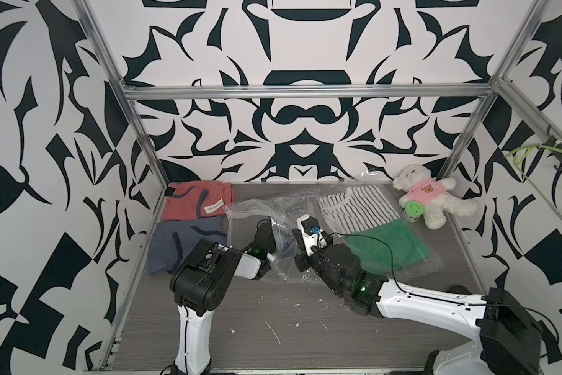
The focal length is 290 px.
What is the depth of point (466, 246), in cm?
109.0
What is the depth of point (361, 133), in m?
1.09
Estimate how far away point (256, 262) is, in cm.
74.5
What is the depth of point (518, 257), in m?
0.86
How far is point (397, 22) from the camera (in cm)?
80.1
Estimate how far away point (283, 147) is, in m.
1.12
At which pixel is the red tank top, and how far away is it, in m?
(183, 200), 1.128 m
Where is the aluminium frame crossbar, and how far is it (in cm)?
(479, 89), 93.7 cm
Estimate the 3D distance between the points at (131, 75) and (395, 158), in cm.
97.3
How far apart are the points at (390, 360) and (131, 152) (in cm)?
106.9
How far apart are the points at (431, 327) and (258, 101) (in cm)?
82.7
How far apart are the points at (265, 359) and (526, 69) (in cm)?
108.6
